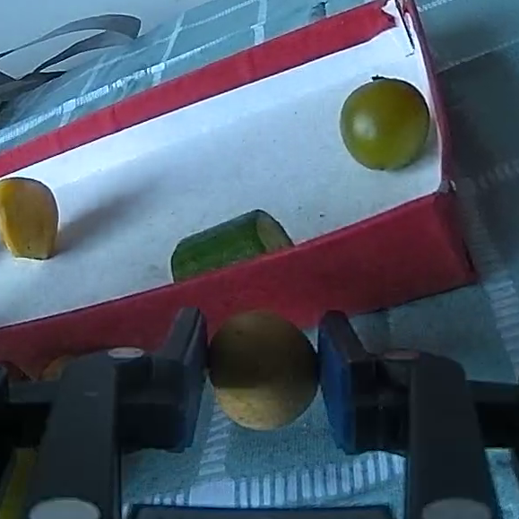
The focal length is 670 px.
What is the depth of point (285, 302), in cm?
19.8
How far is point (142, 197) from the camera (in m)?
0.341
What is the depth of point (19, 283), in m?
0.318
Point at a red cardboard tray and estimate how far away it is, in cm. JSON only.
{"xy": [237, 135], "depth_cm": 35.3}
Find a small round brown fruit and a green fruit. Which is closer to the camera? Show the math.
Small round brown fruit: at (262, 358), depth ~ 12.7 cm
Green fruit: at (385, 115), depth ~ 24.8 cm
Comparison: 12.7 < 24.8
Answer: small round brown fruit
